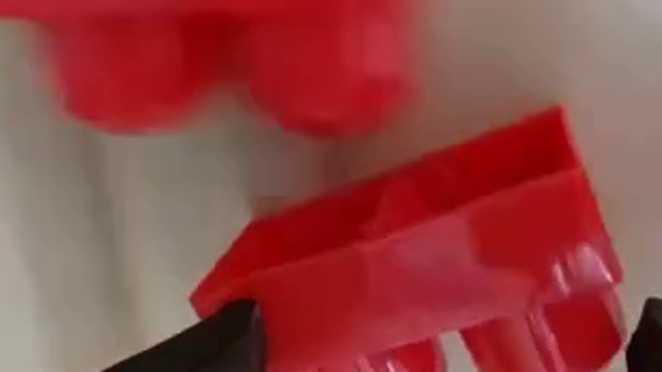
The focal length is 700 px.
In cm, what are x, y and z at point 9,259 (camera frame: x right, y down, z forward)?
(-5.9, 1.4, 13.3)

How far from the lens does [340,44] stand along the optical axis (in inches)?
3.84

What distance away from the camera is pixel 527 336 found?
0.103m

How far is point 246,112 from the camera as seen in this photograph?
0.379 ft

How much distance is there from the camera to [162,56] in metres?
0.104

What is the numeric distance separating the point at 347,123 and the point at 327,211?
1.8 centimetres

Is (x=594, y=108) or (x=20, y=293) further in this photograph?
(x=20, y=293)

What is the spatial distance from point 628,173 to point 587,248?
0.019 m

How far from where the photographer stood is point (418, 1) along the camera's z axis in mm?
102

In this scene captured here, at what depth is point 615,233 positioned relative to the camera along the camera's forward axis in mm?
110

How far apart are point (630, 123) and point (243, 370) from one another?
0.067m

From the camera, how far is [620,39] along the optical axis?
98 mm

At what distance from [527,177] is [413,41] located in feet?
0.087

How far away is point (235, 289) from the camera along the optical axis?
10.6cm

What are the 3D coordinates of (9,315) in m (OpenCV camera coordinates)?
(-0.061, 0.025, 0.137)

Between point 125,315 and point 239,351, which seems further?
point 125,315

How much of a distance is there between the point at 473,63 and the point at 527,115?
0.012m

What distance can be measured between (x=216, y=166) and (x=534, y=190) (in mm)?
54

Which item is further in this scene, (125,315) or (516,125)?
(125,315)

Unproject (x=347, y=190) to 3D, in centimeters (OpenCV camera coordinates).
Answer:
(0.3, 0.1, 11.7)

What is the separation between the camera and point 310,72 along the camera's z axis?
0.100 meters
